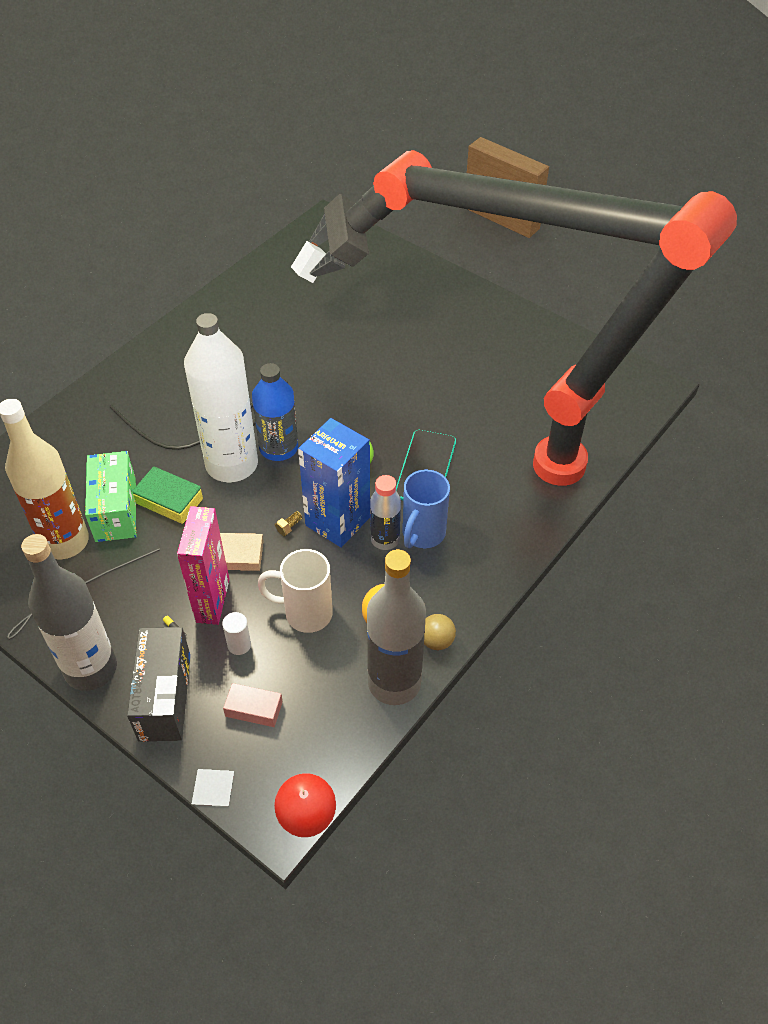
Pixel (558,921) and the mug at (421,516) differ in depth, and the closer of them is the mug at (421,516).
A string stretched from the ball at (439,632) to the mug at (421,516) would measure 0.6 ft.
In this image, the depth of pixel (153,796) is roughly 7.0 ft.
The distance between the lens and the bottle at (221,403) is 5.0 ft.
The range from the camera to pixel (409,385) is 6.0 ft.
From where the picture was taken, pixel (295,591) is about 4.7 ft away.
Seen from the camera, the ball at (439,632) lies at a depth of 4.8 ft.
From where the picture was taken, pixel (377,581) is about 5.1 ft away.
